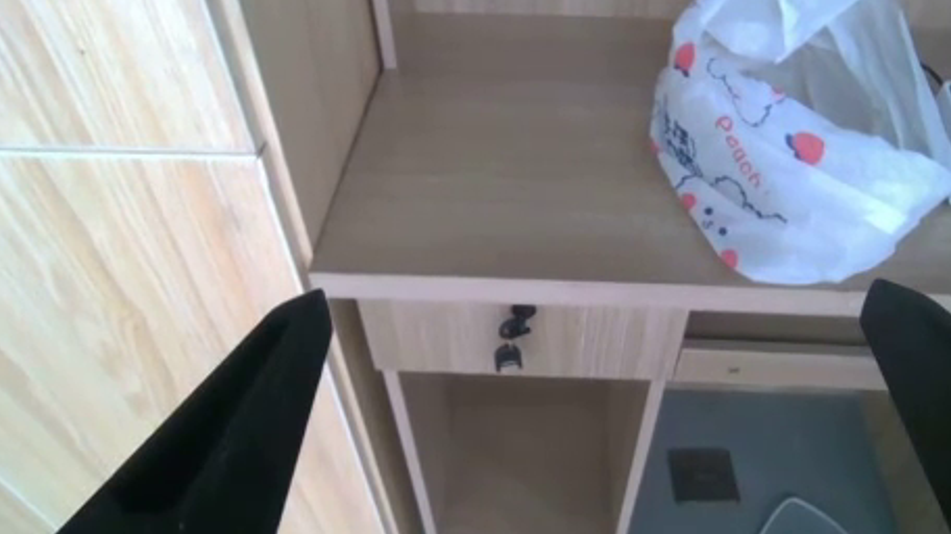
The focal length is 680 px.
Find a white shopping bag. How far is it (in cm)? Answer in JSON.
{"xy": [801, 144], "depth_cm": 48.4}
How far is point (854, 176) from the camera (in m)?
0.472
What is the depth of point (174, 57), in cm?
39.5
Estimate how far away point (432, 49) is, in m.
0.723
